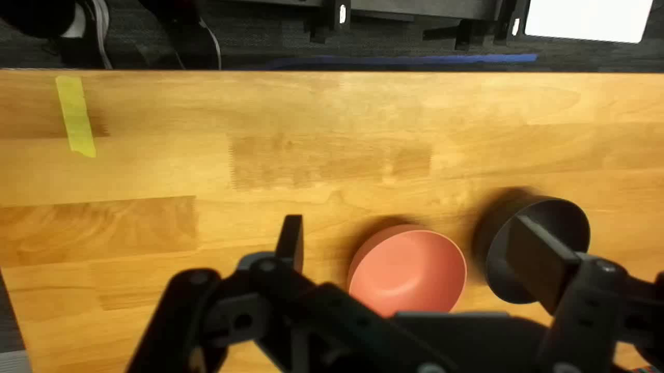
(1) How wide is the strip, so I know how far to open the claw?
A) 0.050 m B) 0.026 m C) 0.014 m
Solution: B)
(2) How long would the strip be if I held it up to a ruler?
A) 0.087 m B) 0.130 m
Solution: A)
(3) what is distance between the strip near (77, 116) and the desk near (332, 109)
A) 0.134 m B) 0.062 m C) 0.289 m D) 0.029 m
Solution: C)
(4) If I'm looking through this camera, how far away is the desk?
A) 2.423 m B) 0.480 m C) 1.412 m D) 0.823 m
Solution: B)
